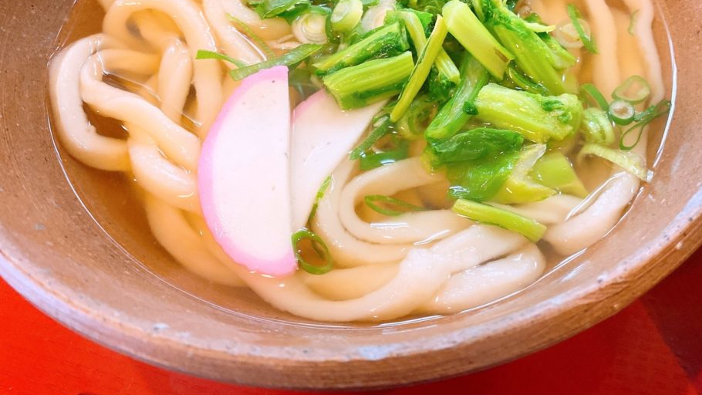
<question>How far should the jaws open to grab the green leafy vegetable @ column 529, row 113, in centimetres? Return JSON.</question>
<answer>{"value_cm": 1.1}</answer>
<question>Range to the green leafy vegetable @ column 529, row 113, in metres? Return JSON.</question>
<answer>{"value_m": 0.204}</answer>
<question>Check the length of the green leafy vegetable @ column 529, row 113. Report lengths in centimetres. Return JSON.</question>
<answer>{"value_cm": 2.8}</answer>
